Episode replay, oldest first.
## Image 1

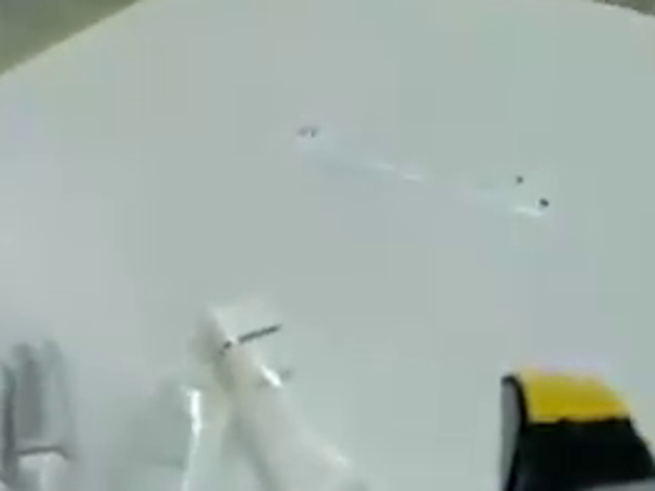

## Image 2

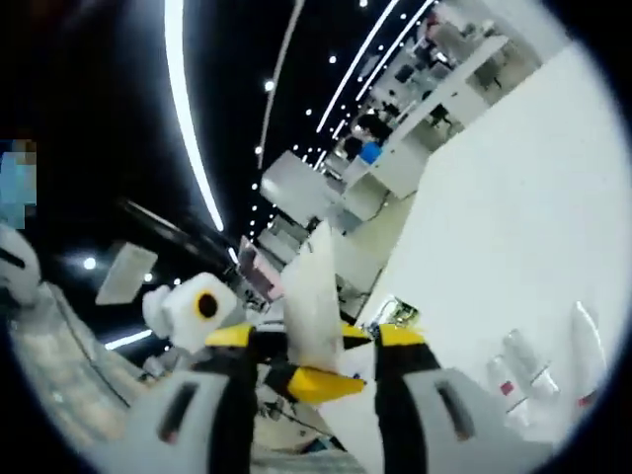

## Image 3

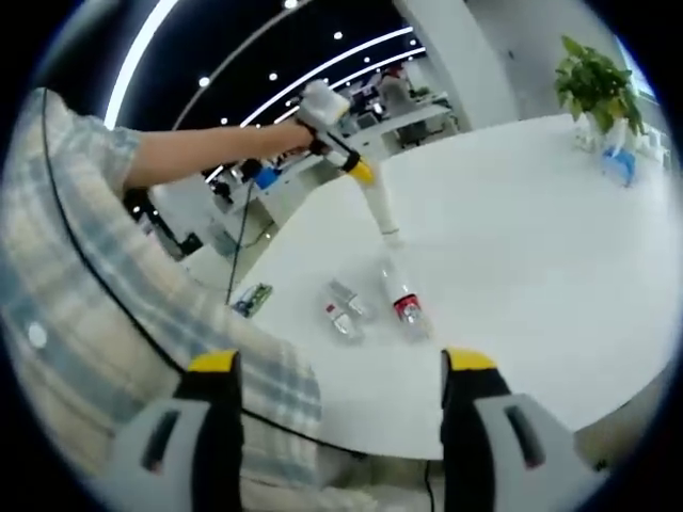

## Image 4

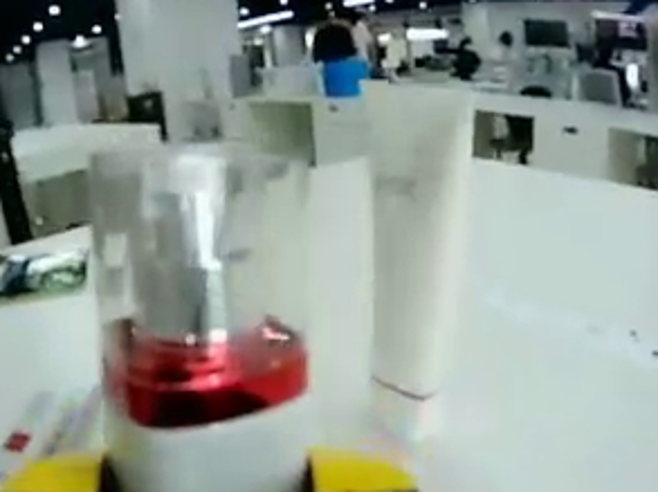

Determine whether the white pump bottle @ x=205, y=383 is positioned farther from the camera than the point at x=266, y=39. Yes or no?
No
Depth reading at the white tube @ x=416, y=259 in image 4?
About 213 mm
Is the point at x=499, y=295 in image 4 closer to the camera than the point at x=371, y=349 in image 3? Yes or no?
No
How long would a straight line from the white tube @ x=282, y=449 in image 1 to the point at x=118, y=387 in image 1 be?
About 108 mm
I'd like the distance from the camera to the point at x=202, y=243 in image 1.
About 386 mm
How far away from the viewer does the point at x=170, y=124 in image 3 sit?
About 2407 mm
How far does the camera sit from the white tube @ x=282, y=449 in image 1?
About 273 mm
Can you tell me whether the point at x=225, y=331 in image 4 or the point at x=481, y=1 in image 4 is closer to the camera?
The point at x=225, y=331 in image 4
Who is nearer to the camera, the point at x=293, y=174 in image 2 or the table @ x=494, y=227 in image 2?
The table @ x=494, y=227 in image 2
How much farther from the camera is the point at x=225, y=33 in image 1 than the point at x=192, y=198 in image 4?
594 mm
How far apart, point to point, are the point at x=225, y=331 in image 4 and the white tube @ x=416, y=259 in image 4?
About 151 mm
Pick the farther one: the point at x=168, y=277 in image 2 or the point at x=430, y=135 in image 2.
The point at x=168, y=277 in image 2
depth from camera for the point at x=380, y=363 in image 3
About 272 mm
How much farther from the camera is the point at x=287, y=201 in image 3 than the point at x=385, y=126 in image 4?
2726 mm
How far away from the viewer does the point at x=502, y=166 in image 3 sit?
About 475 mm
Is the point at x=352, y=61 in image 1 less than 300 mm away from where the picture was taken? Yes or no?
No
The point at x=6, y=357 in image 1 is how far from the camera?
About 303 mm
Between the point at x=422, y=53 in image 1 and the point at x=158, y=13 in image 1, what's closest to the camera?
The point at x=422, y=53 in image 1
